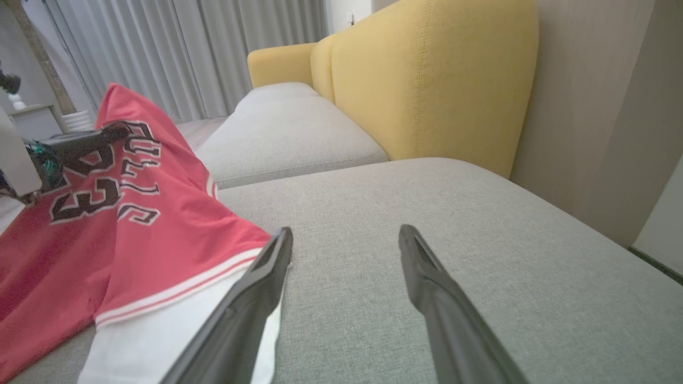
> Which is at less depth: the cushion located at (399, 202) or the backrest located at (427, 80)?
The cushion
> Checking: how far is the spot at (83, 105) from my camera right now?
Approximately 285.8 centimeters
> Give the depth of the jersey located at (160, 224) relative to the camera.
Approximately 26.6 centimeters
